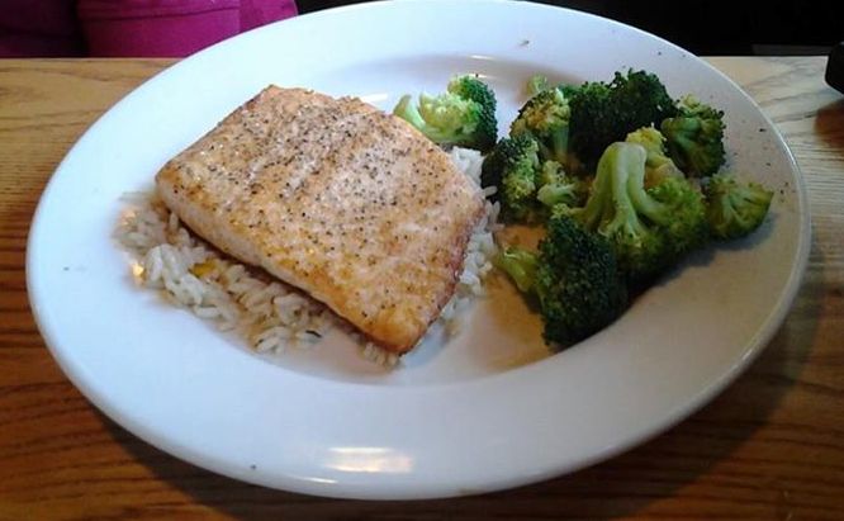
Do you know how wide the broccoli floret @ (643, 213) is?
I'd say 4.3 centimetres.

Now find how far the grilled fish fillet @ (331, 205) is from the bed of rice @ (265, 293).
I'd say 3.9 centimetres.

